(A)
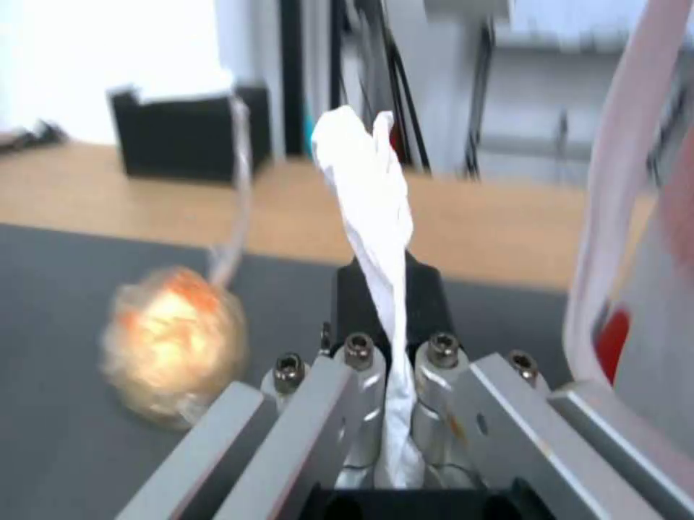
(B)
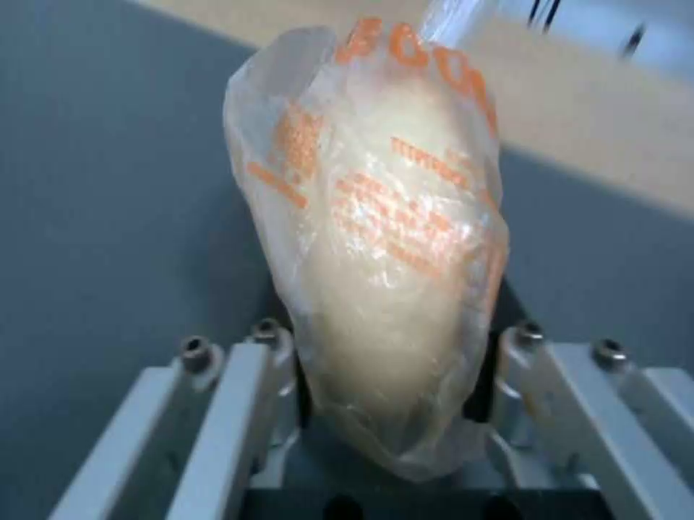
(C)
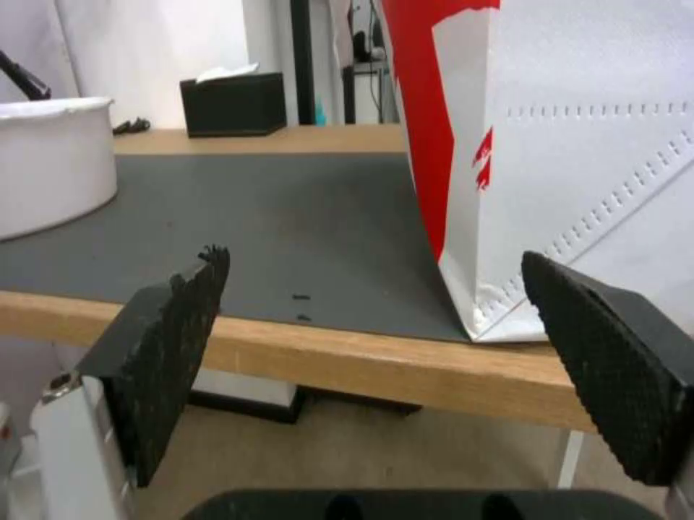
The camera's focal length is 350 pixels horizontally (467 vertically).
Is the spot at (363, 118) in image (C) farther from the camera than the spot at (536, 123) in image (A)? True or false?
False.

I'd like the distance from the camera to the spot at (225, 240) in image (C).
Approx. 36.9 cm.

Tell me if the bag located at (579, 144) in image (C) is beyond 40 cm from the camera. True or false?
False.

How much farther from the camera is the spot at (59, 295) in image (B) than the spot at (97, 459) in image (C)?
4.6 cm.

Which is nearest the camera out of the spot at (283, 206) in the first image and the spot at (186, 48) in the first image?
The spot at (283, 206) in the first image.

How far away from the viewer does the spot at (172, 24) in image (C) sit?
Approx. 88.3 cm.

